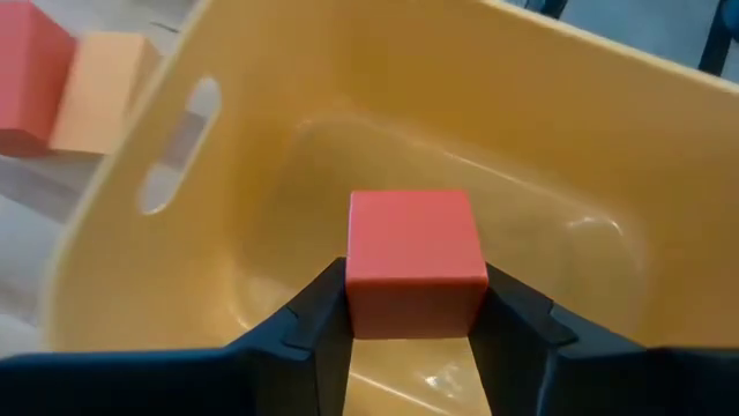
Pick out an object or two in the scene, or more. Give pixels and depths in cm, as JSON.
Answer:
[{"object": "yellow bin", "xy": [554, 151], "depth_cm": 16.2}]

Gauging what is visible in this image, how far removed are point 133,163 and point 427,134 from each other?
12.1 centimetres

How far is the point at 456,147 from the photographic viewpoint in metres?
0.178

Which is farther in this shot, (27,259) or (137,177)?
(27,259)

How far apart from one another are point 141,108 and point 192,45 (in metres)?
0.024

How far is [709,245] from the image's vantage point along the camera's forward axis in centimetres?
14.0

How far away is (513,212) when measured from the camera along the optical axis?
0.176 metres

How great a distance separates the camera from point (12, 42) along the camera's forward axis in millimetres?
160

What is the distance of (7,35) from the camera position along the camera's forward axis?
16.0 centimetres

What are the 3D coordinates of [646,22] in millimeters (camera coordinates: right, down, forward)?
(890, -618, 1228)

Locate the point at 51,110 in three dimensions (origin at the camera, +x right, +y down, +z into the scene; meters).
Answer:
(-0.148, -0.045, 0.168)

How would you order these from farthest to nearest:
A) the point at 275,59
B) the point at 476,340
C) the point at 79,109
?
the point at 79,109 > the point at 275,59 > the point at 476,340

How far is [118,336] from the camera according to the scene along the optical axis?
0.109 metres

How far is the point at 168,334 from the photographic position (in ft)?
0.426

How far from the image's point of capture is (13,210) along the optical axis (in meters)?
0.175

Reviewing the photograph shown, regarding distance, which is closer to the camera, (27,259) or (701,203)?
(701,203)

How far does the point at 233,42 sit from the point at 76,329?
0.094 m

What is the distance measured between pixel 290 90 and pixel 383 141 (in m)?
0.050
